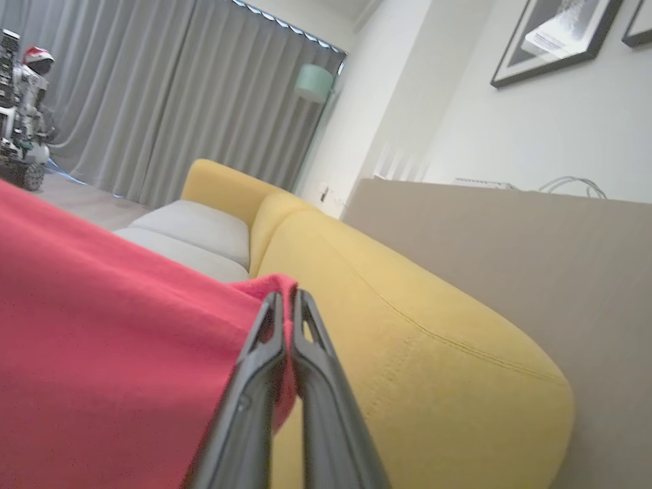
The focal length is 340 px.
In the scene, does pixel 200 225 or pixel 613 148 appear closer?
pixel 613 148

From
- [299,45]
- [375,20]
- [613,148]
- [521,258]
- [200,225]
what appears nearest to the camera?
[521,258]

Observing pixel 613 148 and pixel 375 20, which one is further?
pixel 375 20

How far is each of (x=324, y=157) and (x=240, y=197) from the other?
0.696 metres

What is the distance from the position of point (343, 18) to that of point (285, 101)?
907 millimetres

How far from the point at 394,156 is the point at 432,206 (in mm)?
730

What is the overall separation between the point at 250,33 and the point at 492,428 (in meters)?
3.690

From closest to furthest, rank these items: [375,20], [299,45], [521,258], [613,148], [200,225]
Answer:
[521,258], [613,148], [200,225], [375,20], [299,45]

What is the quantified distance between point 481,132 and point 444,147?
216 mm

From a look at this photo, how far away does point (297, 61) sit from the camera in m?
3.342

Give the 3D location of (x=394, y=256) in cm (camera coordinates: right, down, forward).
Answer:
(13.0, 2.4, 66.7)

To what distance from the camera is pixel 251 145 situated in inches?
133.23

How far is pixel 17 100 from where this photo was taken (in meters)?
2.009

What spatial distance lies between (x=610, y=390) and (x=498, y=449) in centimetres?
17.8

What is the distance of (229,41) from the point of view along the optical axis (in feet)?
10.410

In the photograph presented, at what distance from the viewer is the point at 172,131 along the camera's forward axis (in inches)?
125.80

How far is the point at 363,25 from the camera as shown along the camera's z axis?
313.6 cm

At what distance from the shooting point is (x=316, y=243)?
82.6 cm

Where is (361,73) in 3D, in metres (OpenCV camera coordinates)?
(0.233, -1.165, 2.420)

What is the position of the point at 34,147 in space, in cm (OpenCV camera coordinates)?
(-227.3, -77.3, 238.6)

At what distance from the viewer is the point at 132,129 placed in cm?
309.5

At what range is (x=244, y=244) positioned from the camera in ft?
5.717

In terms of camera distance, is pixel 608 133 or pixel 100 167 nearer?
pixel 608 133
